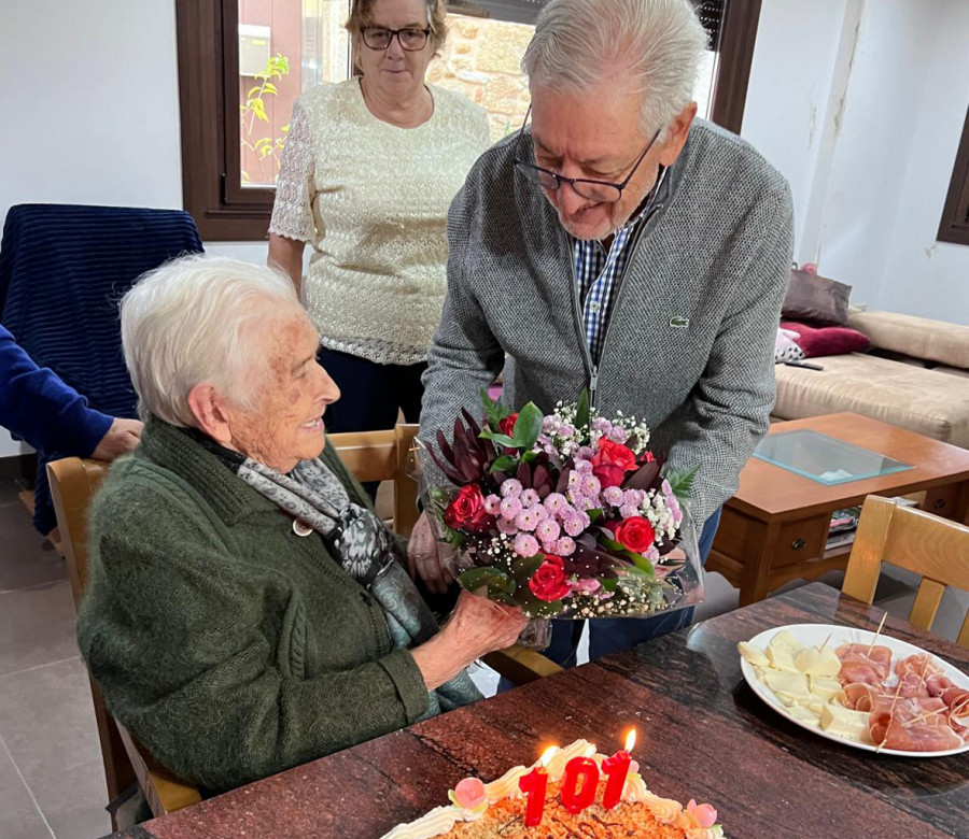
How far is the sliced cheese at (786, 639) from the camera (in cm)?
128.9
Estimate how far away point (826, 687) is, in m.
1.191
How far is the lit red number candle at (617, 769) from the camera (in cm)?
93.5
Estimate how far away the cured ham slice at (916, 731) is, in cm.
110.1
